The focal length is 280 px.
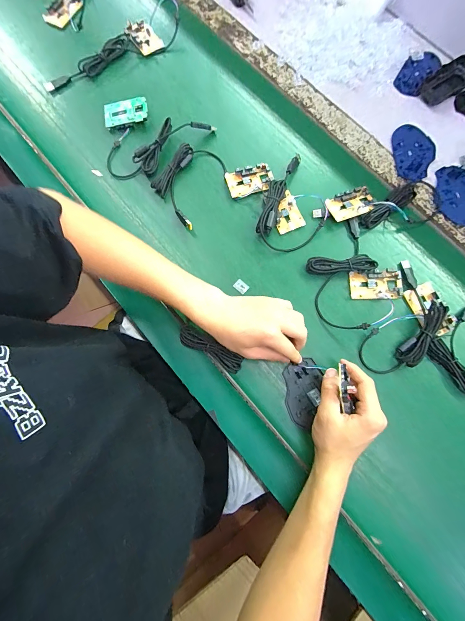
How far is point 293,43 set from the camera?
1.775ft

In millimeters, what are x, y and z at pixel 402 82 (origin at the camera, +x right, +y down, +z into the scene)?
(323, -432, 530)

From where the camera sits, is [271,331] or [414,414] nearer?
[271,331]

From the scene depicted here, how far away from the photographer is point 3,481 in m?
0.178

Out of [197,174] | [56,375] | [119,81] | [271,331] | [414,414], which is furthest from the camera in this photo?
[119,81]

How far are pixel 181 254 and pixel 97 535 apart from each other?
0.359 m

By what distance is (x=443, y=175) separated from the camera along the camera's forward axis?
0.478 m

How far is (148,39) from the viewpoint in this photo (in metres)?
0.550

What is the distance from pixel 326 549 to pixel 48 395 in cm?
33.1

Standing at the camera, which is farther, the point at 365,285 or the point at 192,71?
the point at 192,71

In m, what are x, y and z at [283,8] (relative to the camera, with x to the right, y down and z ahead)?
(0.102, -0.601, 0.563)

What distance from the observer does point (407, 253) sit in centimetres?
44.8

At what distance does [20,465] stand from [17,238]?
0.196 metres

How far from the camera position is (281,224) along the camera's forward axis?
45.5 centimetres

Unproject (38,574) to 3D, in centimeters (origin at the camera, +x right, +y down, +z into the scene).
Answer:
(-11.3, 15.4, 16.2)

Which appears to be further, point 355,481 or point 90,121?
point 90,121

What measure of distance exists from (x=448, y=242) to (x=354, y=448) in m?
0.367

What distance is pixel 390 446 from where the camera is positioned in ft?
1.258

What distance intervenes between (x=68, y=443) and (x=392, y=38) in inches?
33.06

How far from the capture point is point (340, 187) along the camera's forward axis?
48.4 cm

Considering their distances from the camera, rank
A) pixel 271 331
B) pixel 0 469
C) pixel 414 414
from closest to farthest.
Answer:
pixel 0 469
pixel 271 331
pixel 414 414

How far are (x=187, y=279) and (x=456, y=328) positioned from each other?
402 mm

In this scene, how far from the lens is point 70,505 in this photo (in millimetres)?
201
